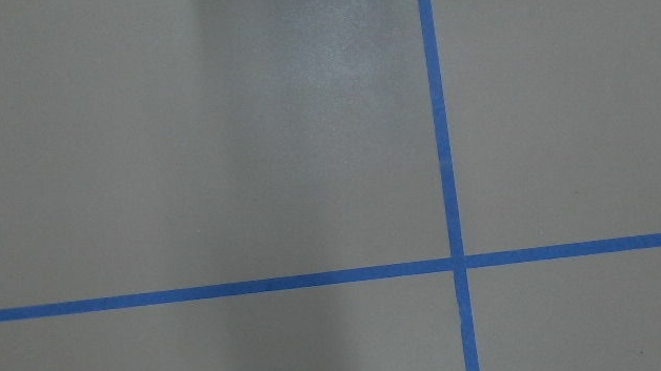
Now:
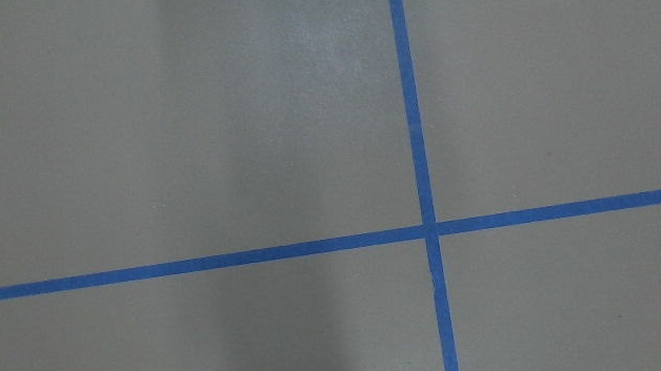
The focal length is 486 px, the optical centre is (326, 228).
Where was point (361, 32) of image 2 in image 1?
[395, 68]
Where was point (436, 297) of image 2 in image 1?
[462, 329]
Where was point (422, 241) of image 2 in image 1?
[450, 273]
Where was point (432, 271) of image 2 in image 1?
[459, 303]
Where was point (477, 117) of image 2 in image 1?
[506, 154]
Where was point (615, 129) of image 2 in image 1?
[640, 170]
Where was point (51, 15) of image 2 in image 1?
[92, 41]
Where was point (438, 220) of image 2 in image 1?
[466, 253]
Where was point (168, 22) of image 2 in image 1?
[207, 52]
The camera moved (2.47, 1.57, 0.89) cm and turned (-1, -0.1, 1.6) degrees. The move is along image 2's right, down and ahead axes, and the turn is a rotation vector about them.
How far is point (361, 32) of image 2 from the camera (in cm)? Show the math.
Match in image 1: (395, 68)
Lens distortion: small
Without the rotation = (395, 68) rotated by (1, 0.1, -1.6) degrees = (392, 57)
Parallax in x = 392 - 361 = 31 px
Pixels from centre = 392 - 326 = 66 px
Depth = (focal length · move right - pixels from centre · move ahead) / parallax = (486 · 2.47 - 66 · 0.89) / 31 = (1200.42 - 58.74) / 31 = 1141.68 / 31 = 36.8 cm
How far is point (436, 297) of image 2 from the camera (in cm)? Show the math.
Match in image 1: (462, 329)
Lens distortion: small
Without the rotation = (462, 329) rotated by (1, 0.1, -1.6) degrees = (465, 316)
Parallax in x = 465 - 436 = 29 px
Pixels from centre = 465 - 326 = 139 px
Depth = (focal length · move right - pixels from centre · move ahead) / parallax = (486 · 2.47 - 139 · 0.89) / 29 = (1200.42 - 123.71) / 29 = 1076.71 / 29 = 37.1 cm
